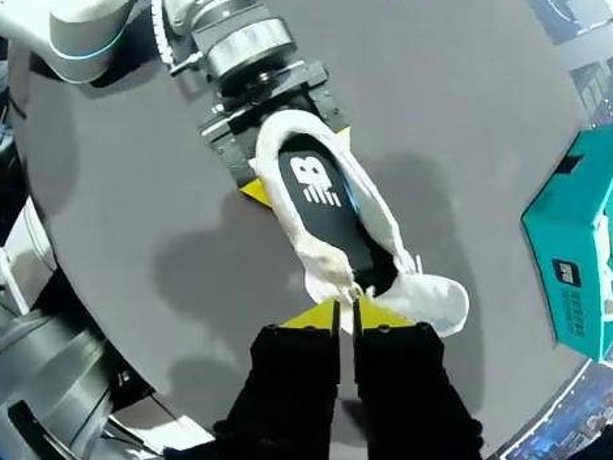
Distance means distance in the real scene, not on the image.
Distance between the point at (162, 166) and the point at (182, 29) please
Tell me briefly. Roughly 15.5 centimetres.
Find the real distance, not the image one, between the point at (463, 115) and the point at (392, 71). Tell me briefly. Around 11.8 centimetres, point to point.
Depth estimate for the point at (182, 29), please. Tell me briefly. Maybe 18.7 centimetres.
